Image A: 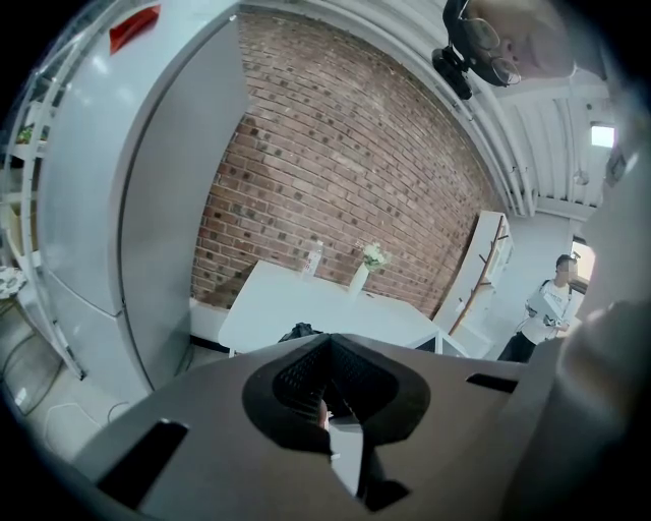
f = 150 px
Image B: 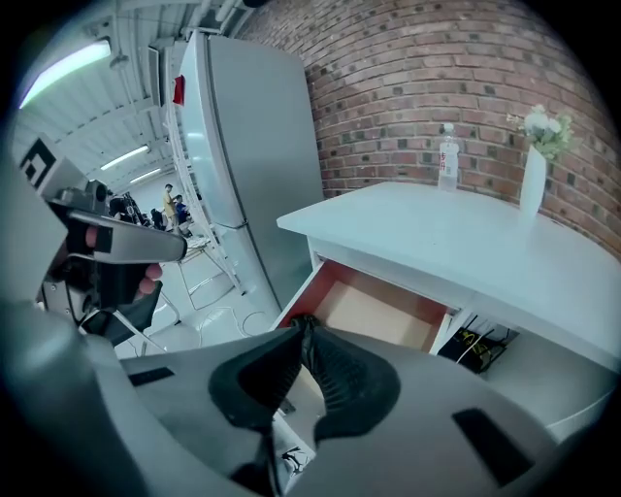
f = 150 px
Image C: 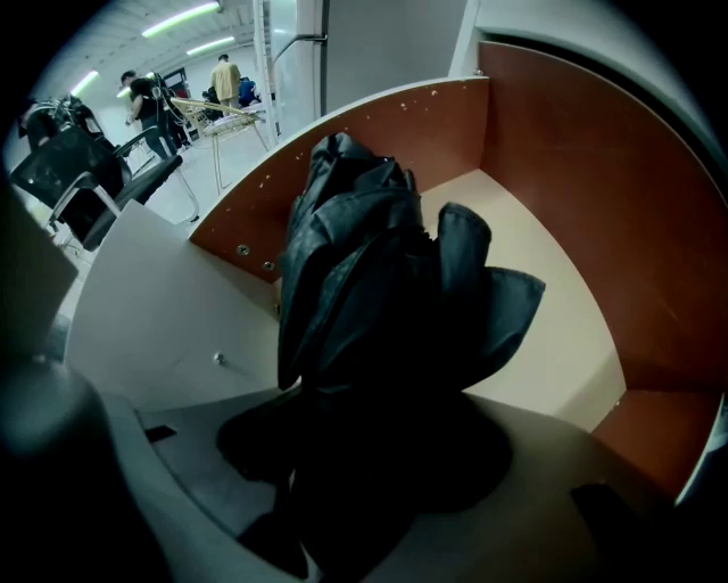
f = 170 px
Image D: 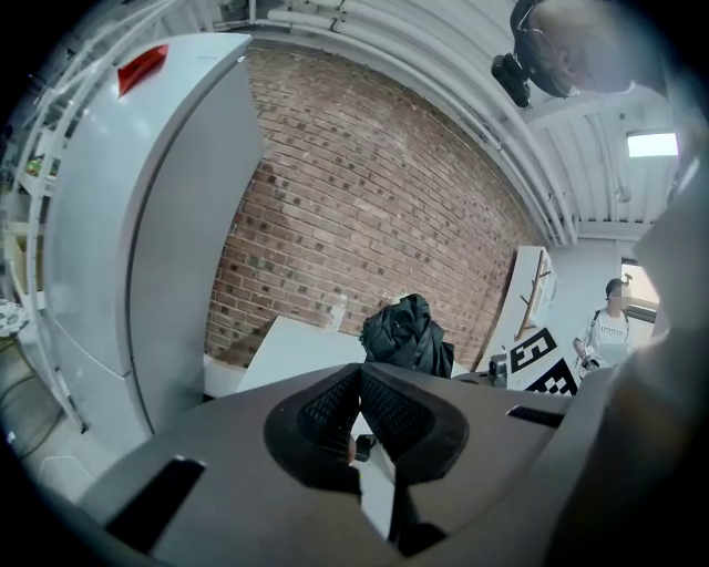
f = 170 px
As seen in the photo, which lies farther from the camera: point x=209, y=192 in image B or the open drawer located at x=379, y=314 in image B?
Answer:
Point x=209, y=192 in image B
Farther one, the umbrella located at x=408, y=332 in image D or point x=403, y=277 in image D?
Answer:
Point x=403, y=277 in image D
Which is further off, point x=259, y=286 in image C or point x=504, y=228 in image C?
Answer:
Point x=259, y=286 in image C
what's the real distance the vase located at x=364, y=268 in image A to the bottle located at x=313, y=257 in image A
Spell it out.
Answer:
Twenty-nine centimetres
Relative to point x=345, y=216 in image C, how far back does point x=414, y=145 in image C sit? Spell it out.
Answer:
Two centimetres
